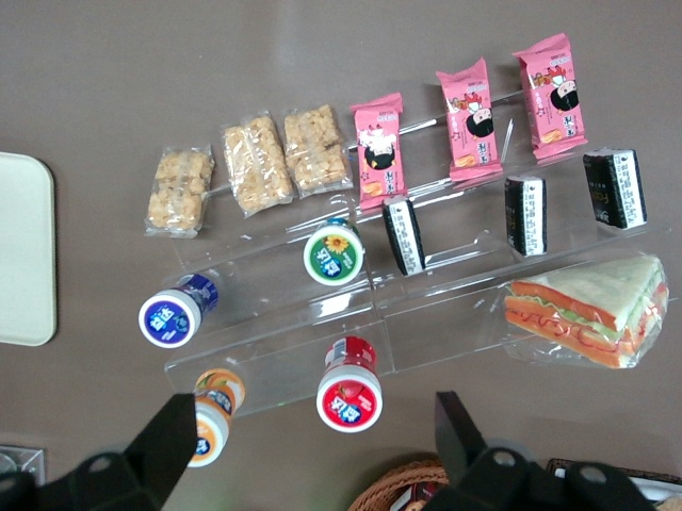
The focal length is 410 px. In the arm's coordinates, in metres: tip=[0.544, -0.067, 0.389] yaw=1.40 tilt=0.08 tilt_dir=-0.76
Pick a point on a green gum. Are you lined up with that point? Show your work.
Green gum: pixel (334, 256)
Spot straight below the gripper: (347, 265)
Gap right in the image: about -0.012 m
Gap up in the image: about 0.008 m
Image right, in the arm's axes = (cos(yaw), sin(yaw)) = (cos(1.40), sin(1.40)) = (0.170, 0.985)
Image up, in the arm's axes = (-sin(yaw), cos(yaw)) = (-0.985, 0.170)
Move = gap right * image right + gap up * image up = -0.012 * (0.170, 0.985) + 0.008 * (-0.985, 0.170) = (-0.010, -0.010) m
Goal = tip + move = (0.544, -0.067) + (-0.010, -0.010) = (0.534, -0.077) m
Distance to move = sqrt((-0.010)^2 + (-0.010)^2) = 0.014 m
Lined up (within 0.02 m)? 0.014 < 0.02, so yes
